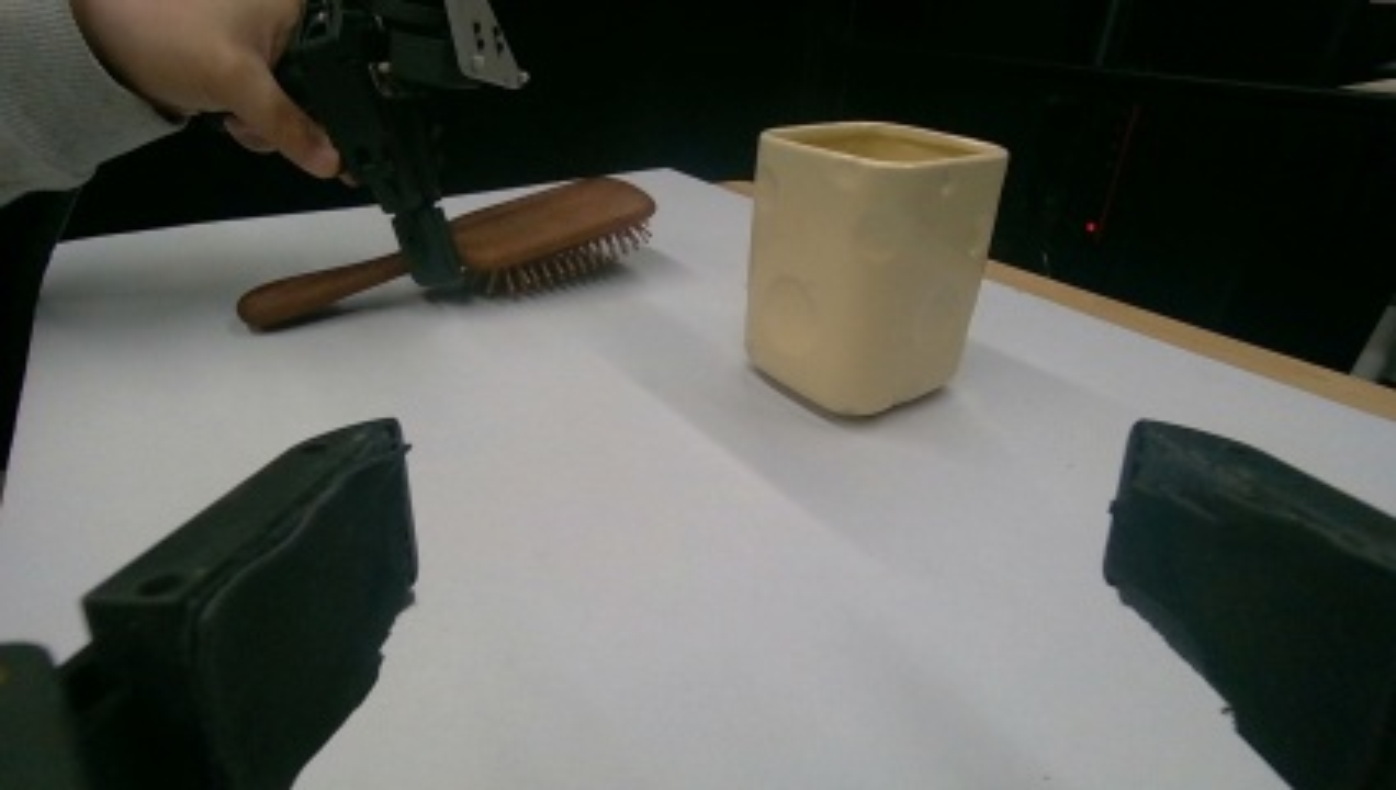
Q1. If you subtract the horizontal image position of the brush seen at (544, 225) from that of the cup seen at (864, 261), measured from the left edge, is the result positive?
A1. yes

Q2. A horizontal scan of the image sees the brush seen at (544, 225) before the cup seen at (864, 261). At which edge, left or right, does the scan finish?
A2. right

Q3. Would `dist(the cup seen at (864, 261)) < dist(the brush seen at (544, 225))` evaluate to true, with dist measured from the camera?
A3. yes

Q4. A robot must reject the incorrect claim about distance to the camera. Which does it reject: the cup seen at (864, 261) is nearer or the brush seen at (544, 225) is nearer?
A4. the brush is nearer

